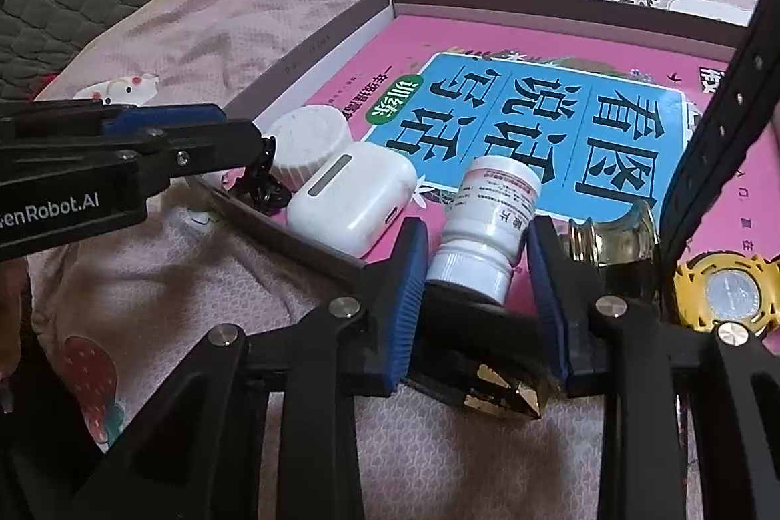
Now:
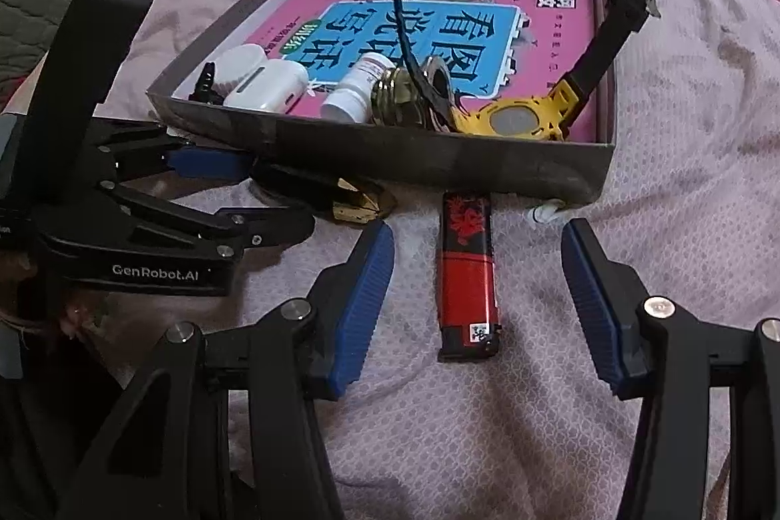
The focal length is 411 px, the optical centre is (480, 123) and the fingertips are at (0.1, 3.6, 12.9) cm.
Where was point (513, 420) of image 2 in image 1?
out of view
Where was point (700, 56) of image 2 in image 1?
out of view
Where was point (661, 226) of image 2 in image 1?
out of view
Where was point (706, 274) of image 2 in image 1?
out of view
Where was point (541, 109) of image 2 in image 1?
[764, 280]
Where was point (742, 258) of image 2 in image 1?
out of view
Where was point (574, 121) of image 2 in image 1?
out of view
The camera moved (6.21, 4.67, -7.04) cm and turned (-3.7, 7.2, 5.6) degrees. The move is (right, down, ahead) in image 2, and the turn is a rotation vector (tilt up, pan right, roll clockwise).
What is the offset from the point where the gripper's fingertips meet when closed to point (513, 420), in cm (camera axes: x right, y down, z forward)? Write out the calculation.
Match in image 1: out of view, so can't triangulate
Estimated depth ≈ 12.2 cm
Right of the camera ≈ 1.2 cm
Down from the camera ≈ 10.9 cm
From the fingertips = (right, down, depth) − fingertips = (1.2, 10.9, 12.2) − (0.1, 3.6, 12.9) = (1.1, 7.3, -0.7) cm
Between the fingers? no
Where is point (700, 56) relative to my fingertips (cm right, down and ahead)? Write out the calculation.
Match in image 1: out of view, so can't triangulate
Estimated depth ≈ 27.2 cm
Right of the camera ≈ 16.4 cm
Down from the camera ≈ -5.0 cm
From the fingertips = (right, down, depth) − fingertips = (16.4, -5.0, 27.2) − (0.1, 3.6, 12.9) = (16.3, -8.6, 14.3) cm
Between the fingers? no
